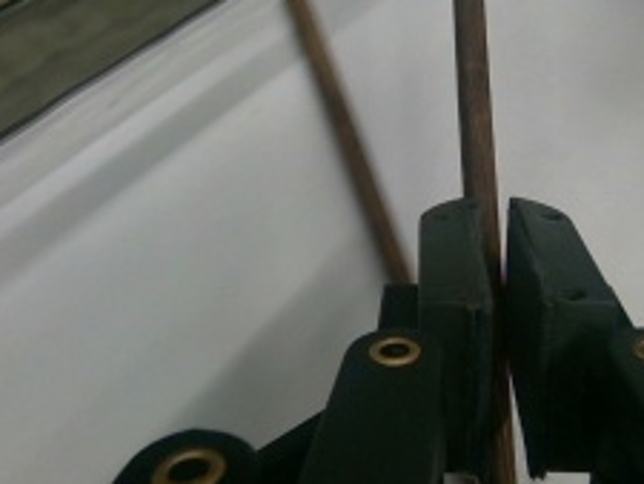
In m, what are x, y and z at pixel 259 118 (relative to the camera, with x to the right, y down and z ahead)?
(-0.016, -0.032, 0.165)

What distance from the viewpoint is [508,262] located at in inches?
3.76

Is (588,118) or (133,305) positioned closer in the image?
(133,305)

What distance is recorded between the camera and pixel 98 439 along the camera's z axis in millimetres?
127

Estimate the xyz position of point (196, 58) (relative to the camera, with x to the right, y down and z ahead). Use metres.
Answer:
(-0.033, -0.049, 0.173)

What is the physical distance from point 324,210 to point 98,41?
6.7 centimetres

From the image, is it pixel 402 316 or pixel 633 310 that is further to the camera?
pixel 633 310

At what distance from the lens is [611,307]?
7.1cm

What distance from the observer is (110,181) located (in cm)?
15.4

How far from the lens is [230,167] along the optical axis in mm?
157

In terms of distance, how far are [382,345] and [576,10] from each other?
0.172 meters

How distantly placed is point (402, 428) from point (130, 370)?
8.7cm

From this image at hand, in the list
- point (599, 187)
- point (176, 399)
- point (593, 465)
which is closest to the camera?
point (593, 465)

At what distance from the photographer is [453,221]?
94 mm

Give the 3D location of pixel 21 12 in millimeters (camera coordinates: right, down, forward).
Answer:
(-60, -47, 137)

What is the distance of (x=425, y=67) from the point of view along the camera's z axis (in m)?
0.178

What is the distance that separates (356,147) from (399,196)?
0.054 ft

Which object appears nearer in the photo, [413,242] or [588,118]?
[413,242]

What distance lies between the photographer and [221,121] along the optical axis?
0.164m

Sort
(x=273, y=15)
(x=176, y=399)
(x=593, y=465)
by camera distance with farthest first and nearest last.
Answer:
(x=273, y=15) → (x=176, y=399) → (x=593, y=465)

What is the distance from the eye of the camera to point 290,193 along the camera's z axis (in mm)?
154

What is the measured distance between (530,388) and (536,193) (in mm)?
91

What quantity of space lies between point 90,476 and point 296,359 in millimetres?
42
